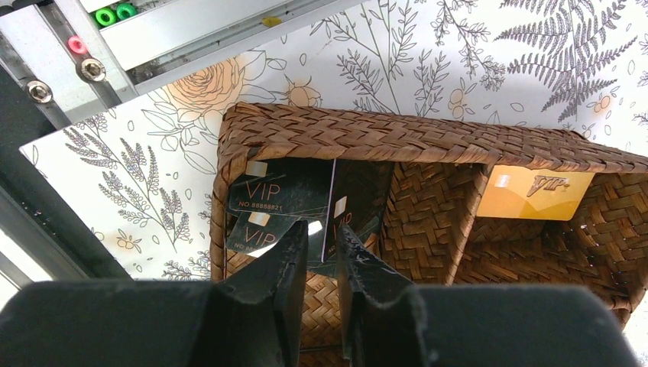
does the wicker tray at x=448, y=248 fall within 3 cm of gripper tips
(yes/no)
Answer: no
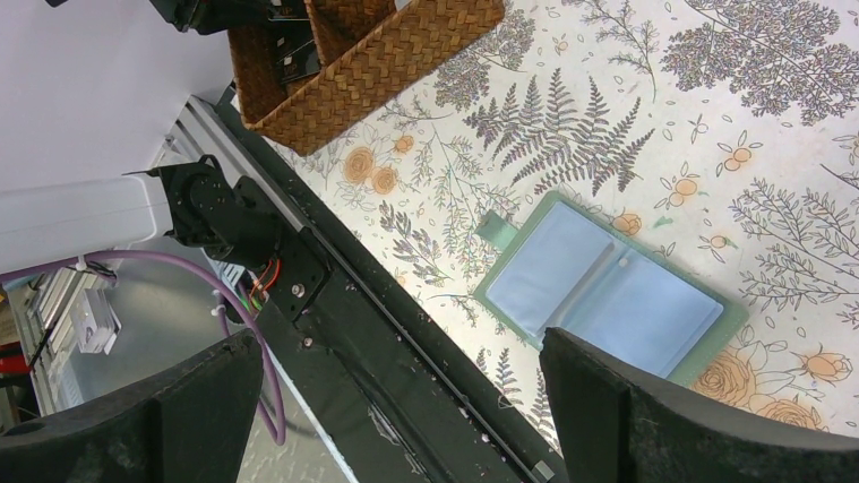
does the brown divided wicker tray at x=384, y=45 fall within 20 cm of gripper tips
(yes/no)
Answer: no
